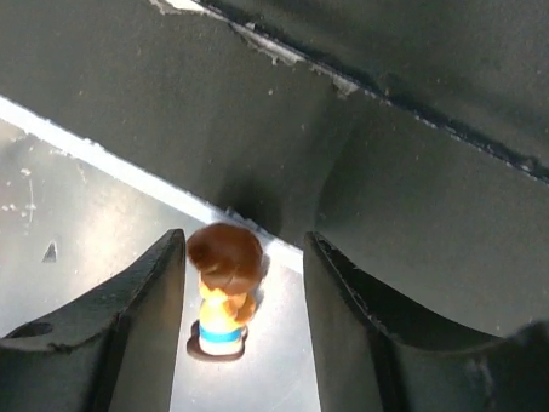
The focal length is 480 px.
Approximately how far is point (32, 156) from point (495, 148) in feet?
0.509

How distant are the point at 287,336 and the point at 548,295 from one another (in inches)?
3.51

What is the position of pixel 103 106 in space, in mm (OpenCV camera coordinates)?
(-57, -33, 153)

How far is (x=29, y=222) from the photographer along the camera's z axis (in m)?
0.184

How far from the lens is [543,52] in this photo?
12.3cm

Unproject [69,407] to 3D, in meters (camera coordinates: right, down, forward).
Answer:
(-0.025, 0.024, 0.056)

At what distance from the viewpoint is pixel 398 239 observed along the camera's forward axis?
154 millimetres

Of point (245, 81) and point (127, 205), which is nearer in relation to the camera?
point (245, 81)

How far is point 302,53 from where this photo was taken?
13.5 cm

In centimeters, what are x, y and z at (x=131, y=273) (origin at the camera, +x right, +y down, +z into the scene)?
(-3.3, 1.5, 10.7)

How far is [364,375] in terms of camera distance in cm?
7.5

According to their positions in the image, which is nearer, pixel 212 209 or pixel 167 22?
pixel 167 22

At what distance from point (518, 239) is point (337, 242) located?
0.177 ft

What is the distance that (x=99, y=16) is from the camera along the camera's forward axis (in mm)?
138

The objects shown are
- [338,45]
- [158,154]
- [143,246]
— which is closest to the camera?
[338,45]

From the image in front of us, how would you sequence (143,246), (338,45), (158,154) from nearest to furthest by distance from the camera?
(338,45) < (158,154) < (143,246)

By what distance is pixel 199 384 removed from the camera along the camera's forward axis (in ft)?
0.683

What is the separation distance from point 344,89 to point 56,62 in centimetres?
9.3

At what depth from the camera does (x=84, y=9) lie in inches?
5.45

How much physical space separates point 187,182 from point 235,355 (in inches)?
2.53

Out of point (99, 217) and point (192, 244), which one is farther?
point (99, 217)

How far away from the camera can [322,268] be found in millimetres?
115

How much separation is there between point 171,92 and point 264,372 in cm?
11.9
